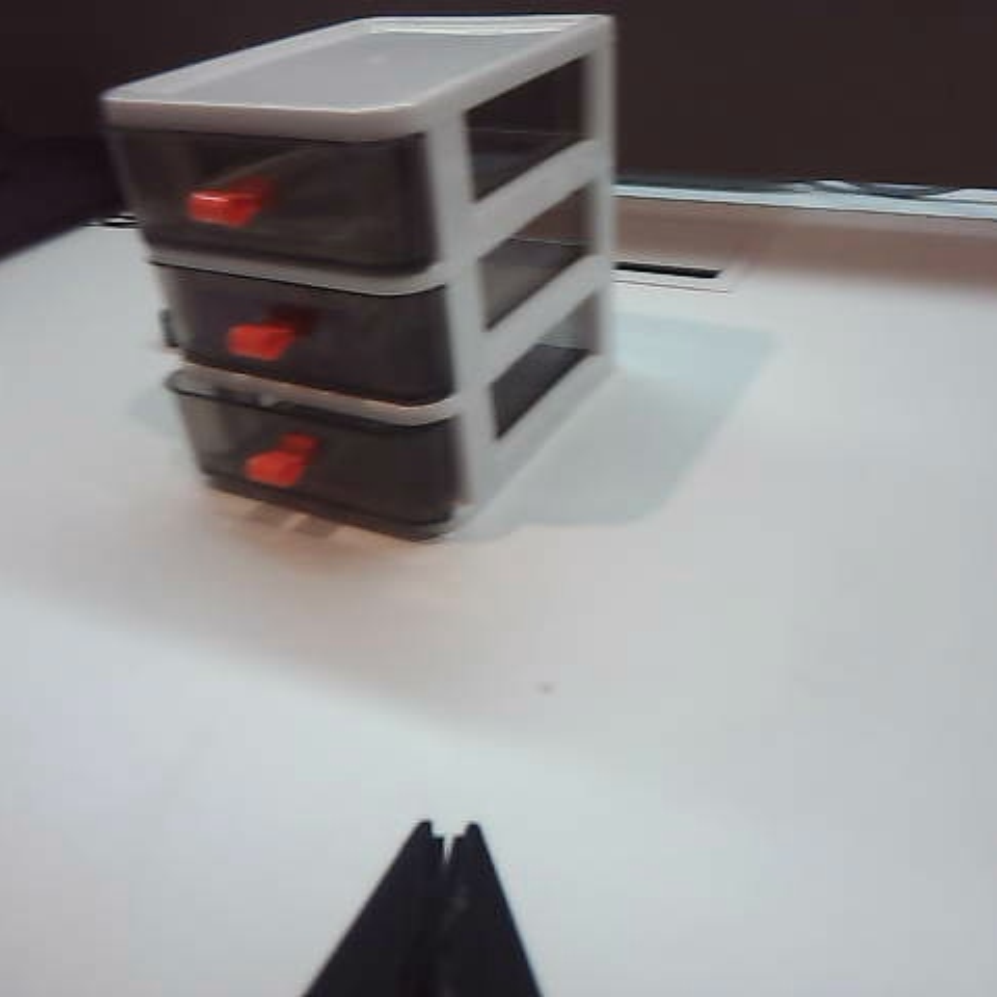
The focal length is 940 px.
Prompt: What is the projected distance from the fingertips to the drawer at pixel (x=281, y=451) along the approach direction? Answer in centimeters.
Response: 26.0 cm

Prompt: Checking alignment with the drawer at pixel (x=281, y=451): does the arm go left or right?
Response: Left

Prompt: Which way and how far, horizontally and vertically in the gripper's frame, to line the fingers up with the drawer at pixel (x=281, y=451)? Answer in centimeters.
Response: 9.7 cm left, 9.7 cm down

